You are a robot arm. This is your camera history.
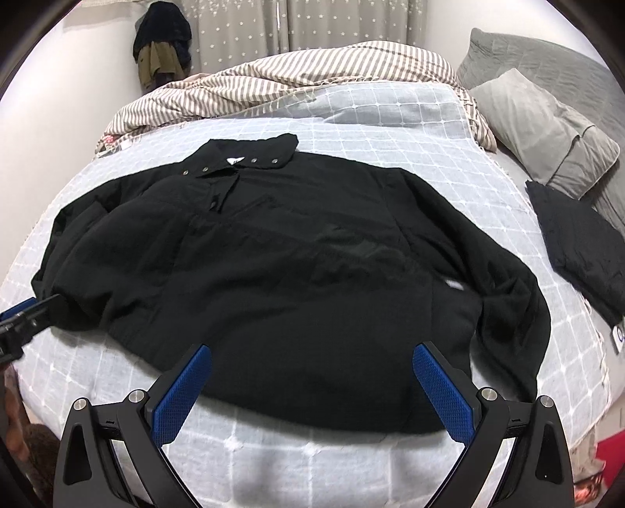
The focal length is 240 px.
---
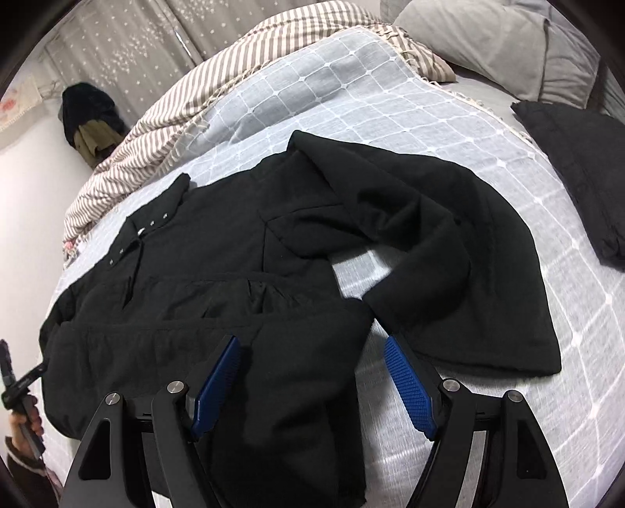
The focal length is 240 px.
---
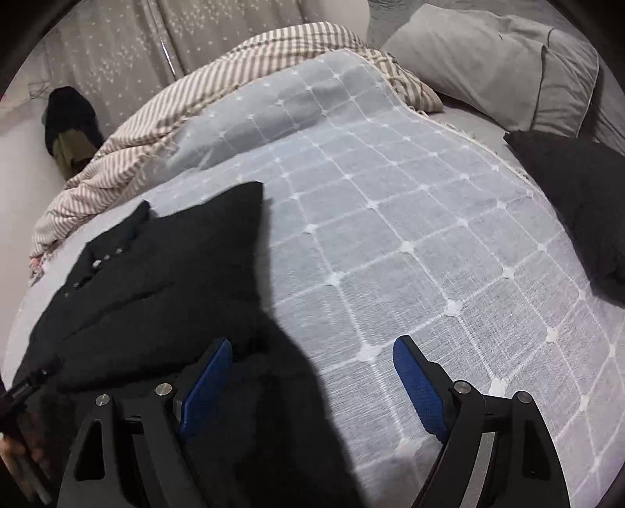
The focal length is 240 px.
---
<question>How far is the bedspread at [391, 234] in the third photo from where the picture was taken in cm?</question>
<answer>22.1</answer>
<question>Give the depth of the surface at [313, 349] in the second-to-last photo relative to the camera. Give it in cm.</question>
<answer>11.6</answer>
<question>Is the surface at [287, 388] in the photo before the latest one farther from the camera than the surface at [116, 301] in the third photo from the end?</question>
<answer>no</answer>
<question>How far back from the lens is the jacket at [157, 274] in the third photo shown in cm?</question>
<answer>19.4</answer>
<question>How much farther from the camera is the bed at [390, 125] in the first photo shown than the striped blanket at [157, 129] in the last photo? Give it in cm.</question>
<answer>16.5</answer>
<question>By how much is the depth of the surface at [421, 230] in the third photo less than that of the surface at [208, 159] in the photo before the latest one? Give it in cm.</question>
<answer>29.4</answer>
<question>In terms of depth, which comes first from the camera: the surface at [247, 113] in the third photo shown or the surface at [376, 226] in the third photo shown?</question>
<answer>surface at [376, 226] in the third photo shown</answer>
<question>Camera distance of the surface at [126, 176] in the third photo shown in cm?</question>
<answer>48.8</answer>
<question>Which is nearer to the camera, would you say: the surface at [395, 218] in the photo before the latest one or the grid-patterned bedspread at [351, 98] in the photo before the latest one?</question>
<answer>surface at [395, 218] in the photo before the latest one</answer>
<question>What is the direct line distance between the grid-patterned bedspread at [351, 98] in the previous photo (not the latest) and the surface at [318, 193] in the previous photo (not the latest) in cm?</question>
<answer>37.6</answer>
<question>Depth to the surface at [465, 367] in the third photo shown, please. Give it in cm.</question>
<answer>13.0</answer>
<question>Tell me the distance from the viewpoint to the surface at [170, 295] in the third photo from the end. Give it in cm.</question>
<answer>19.6</answer>
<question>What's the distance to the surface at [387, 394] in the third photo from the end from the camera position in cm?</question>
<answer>13.7</answer>
